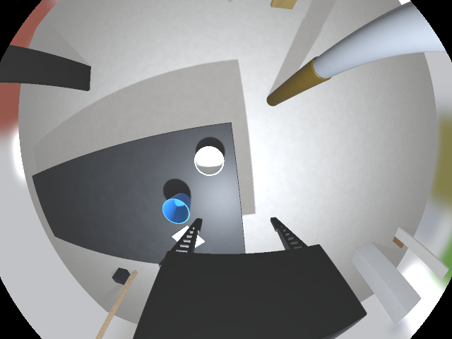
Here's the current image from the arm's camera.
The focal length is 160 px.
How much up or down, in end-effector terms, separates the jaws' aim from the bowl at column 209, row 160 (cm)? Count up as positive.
0.8
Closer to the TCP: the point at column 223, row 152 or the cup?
point at column 223, row 152
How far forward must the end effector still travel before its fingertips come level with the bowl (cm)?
31.6
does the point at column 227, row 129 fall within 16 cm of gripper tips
No
